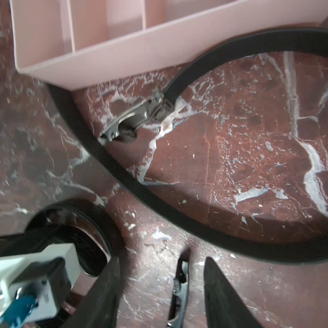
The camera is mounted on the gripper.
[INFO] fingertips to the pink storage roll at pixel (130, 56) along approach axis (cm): 13.9
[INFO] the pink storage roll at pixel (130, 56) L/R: left
